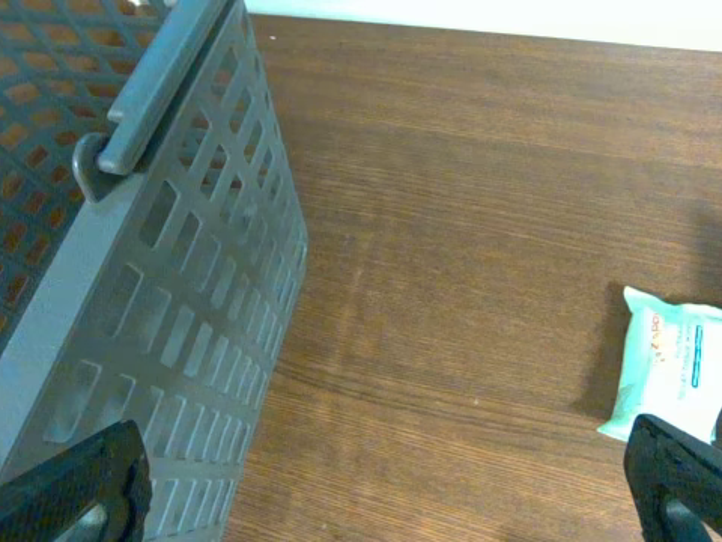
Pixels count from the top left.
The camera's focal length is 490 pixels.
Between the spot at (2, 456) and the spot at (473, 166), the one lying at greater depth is the spot at (473, 166).
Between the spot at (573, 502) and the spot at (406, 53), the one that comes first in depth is the spot at (573, 502).
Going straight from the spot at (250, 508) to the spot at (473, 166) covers 350 millimetres.
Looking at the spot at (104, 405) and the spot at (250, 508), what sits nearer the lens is the spot at (104, 405).
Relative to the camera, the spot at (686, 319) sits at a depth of 337 millimetres.
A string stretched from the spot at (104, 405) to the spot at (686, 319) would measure 363 millimetres.
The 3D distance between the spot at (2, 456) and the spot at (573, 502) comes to 333 millimetres.
